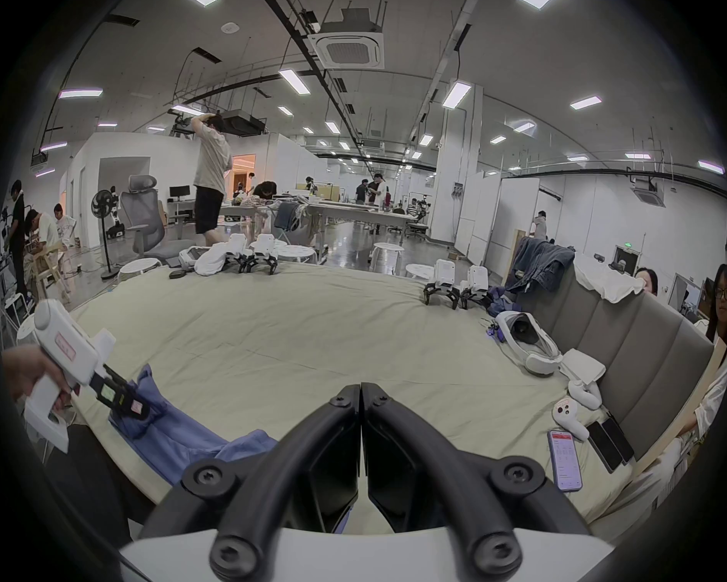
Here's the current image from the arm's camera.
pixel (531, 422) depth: 34cm
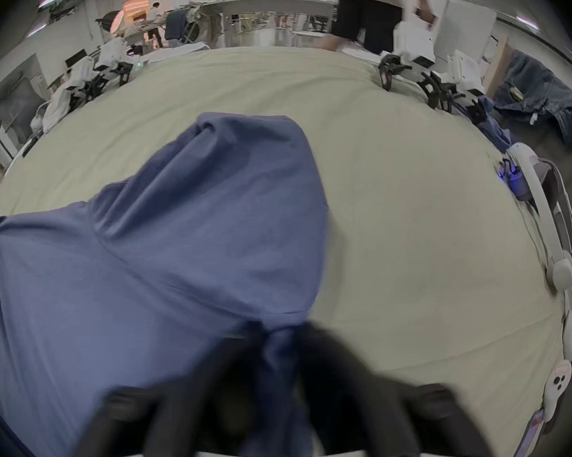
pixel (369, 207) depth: 15cm
